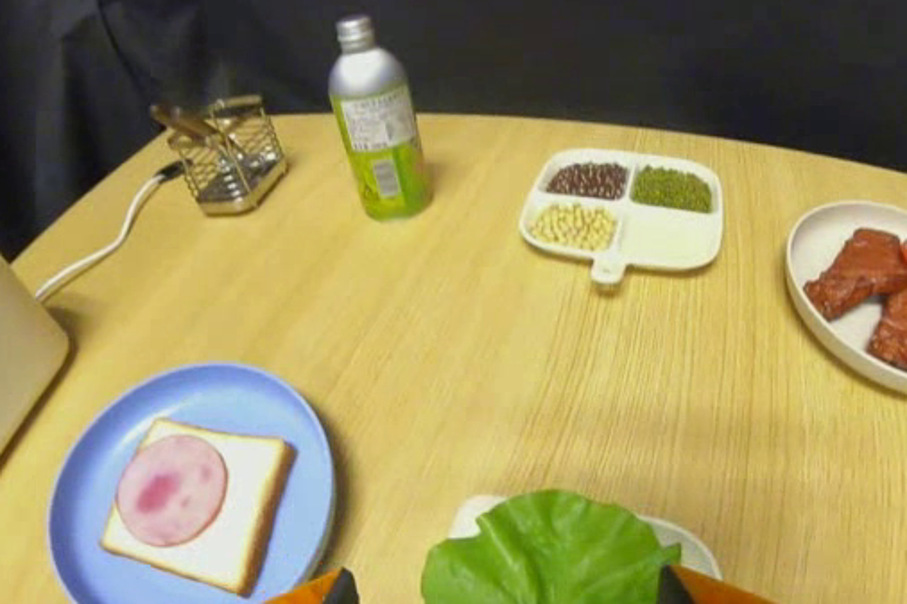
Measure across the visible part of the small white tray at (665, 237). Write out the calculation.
Physical size ≈ 16.1 cm
Edge pixels: (522, 209), (721, 231)
Size in pixels = √((721 - 522)² + (231 - 209)²) = 200 px
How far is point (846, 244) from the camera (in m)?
0.395
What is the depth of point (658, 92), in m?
0.601
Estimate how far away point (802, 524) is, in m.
0.276
